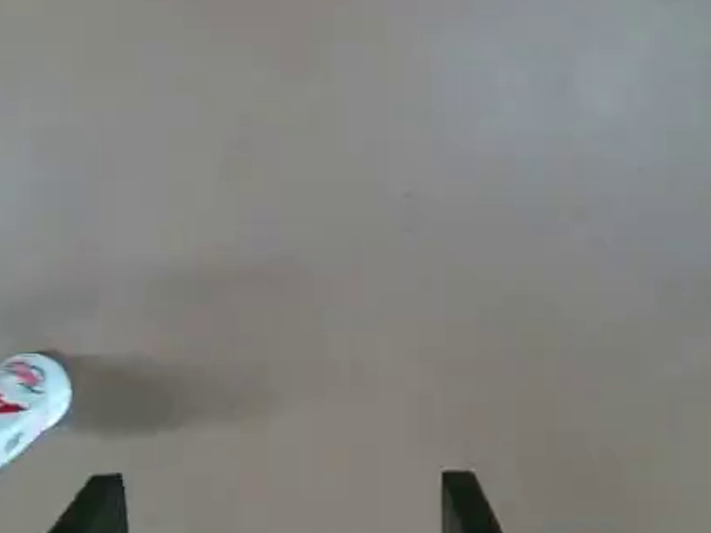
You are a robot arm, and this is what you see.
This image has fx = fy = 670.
Input: Under 100 cm from the camera, the surface at [470, 223]?
a: No
b: Yes
Output: b
Input: Camera-to-surface at [551, 378] range?
a: 55.8 cm
b: 96.0 cm
Output: a
Input: If I'm looking through this camera, how far away is the surface at [432, 71]?
a: 52.7 cm
b: 33.2 cm
c: 20.9 cm
Output: a
